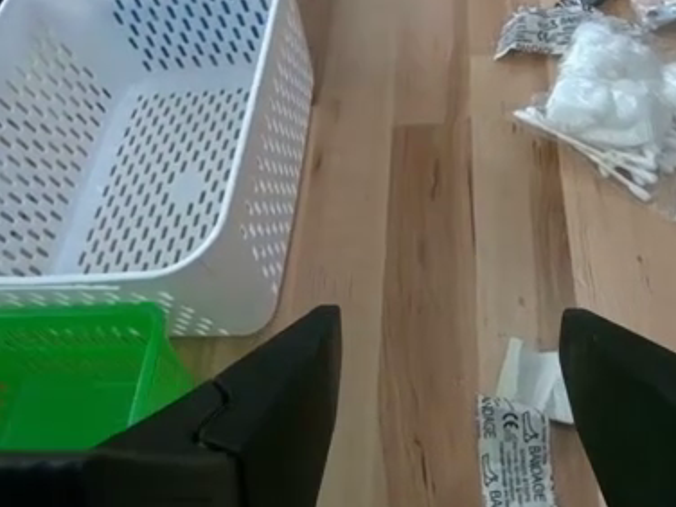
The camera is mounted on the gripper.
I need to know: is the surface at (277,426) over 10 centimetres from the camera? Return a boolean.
false

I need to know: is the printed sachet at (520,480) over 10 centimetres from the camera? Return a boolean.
true

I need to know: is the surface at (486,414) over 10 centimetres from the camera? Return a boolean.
true

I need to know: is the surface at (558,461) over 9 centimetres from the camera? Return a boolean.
true

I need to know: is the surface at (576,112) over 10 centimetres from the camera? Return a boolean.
true

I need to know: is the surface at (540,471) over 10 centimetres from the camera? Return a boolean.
true

